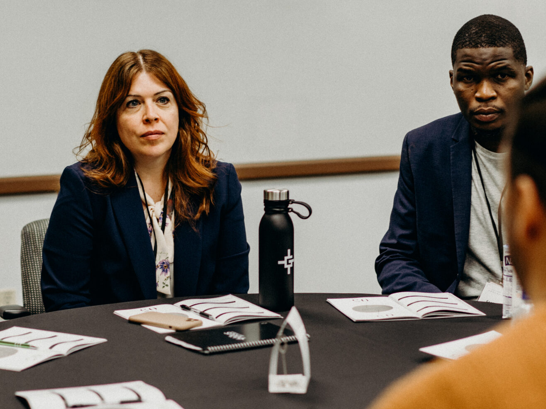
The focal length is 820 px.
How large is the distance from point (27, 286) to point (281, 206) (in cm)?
122

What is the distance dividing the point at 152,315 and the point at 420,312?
2.13ft

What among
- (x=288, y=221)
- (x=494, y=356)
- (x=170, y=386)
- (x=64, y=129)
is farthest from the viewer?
(x=64, y=129)

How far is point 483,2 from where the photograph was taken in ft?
14.2

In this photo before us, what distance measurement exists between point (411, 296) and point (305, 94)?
206cm

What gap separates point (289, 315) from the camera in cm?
142

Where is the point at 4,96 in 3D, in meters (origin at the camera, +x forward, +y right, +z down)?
(3.54, -1.16, -0.47)

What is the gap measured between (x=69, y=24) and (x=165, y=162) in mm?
1277

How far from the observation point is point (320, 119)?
412 cm

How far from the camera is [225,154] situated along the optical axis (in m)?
3.97

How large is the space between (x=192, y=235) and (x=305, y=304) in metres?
0.52

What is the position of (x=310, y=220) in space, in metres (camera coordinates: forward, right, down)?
(4.18, 0.19, 0.08)

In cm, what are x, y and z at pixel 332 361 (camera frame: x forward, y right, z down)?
(163, 12, 31)

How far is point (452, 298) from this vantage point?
7.10 feet

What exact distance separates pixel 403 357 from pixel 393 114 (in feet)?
8.92

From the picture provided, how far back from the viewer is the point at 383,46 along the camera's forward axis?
4.19 metres

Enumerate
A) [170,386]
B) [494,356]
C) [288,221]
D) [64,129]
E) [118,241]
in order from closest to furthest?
[494,356] → [170,386] → [288,221] → [118,241] → [64,129]

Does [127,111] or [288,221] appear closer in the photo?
[288,221]

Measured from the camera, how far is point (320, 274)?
4210mm

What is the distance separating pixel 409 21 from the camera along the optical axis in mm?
4214

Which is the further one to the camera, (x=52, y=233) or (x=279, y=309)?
(x=52, y=233)

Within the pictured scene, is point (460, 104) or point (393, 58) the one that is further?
point (393, 58)

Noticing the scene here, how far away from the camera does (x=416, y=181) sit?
2.77 meters
